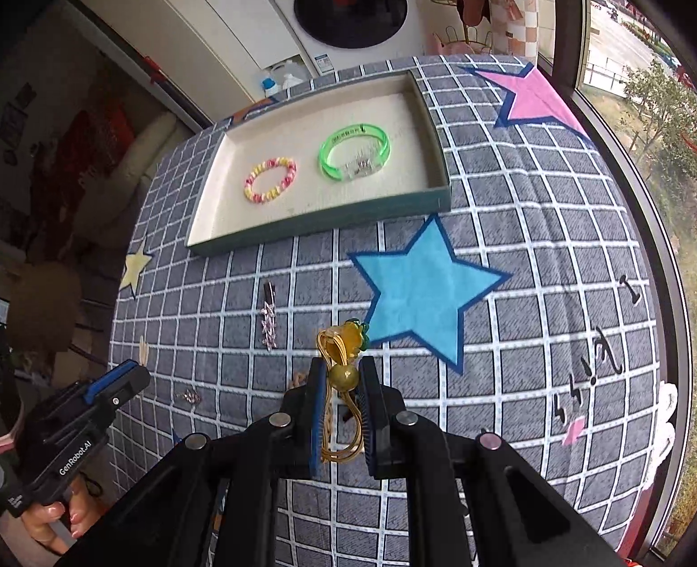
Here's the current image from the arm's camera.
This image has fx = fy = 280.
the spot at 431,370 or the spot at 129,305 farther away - the spot at 129,305
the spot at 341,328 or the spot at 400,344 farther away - the spot at 400,344
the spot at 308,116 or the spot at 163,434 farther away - the spot at 308,116
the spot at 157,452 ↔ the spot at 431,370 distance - 0.362 metres
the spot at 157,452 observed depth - 0.251 metres
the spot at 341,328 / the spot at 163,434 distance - 0.315 metres
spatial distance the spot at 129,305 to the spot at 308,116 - 0.417 metres
